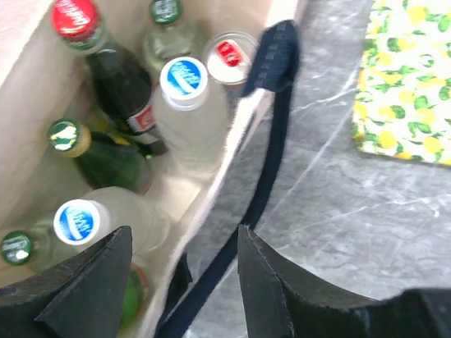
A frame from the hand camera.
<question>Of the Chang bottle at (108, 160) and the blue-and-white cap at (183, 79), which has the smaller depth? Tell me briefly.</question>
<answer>The blue-and-white cap, I think.</answer>
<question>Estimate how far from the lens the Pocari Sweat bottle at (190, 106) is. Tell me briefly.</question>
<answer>22.6 centimeters.</answer>
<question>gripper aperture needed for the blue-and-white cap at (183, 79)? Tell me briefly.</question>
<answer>3.2 centimeters wide.</answer>
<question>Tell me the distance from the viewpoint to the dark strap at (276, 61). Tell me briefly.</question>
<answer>It's 15.9 centimeters away.</answer>
